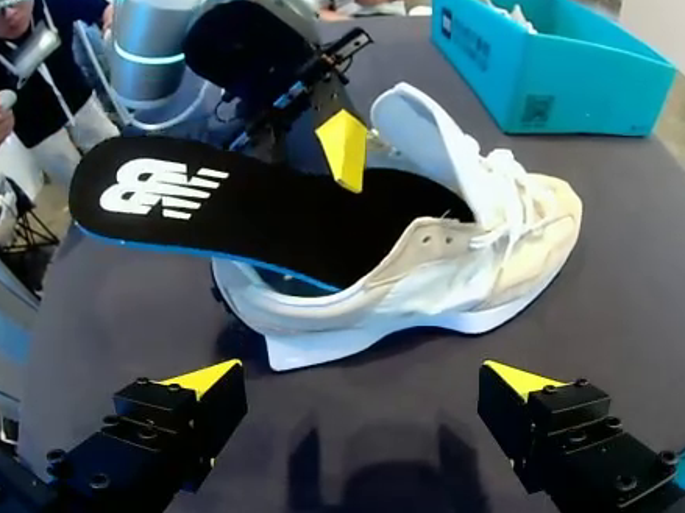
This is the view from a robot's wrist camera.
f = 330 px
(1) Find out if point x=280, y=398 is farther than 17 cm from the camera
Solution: Yep.
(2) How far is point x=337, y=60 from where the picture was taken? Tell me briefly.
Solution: Roughly 18.7 cm from the viewpoint.
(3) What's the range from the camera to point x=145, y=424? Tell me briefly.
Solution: The depth is 6.0 cm.
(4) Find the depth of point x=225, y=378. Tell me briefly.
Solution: 9.5 cm, roughly.
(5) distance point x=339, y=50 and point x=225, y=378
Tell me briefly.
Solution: Just about 19.6 cm.
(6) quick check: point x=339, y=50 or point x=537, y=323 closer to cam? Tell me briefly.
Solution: Point x=339, y=50 is in front.
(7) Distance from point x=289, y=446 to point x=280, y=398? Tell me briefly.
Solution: I'd say 3.7 cm.
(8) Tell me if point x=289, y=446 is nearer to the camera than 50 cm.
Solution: Yep.
